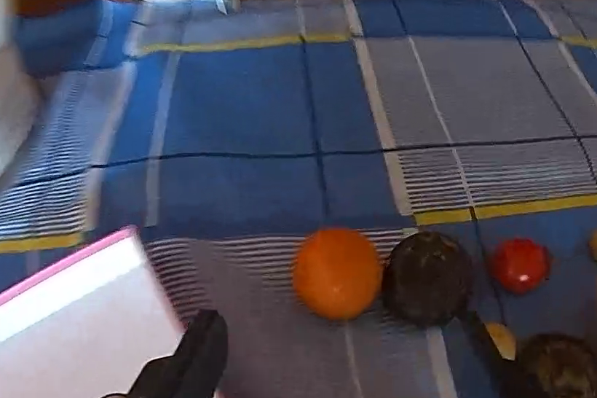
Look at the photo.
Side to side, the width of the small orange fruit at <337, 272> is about 37 mm.
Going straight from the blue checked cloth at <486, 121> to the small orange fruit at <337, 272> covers 156 mm.
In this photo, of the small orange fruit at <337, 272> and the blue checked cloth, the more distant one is the blue checked cloth.
